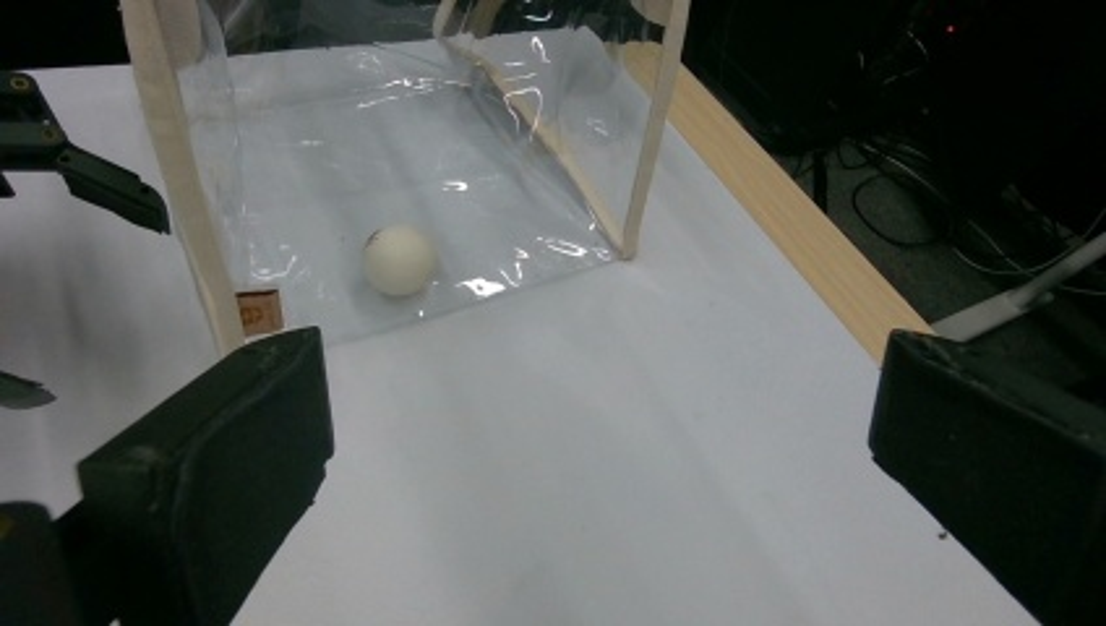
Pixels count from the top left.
Using the wrist camera's axes, express the position of the small label at (x=259, y=303) relative to the white ball at (x=400, y=256) as left/right, up/down and forward/back distances. Round it. Answer: left: 2in / down: 1in / back: 2in
Looking at the gripper camera image, is the white ball at (x=400, y=256) narrower than 3in? Reply YES or NO. Answer: YES
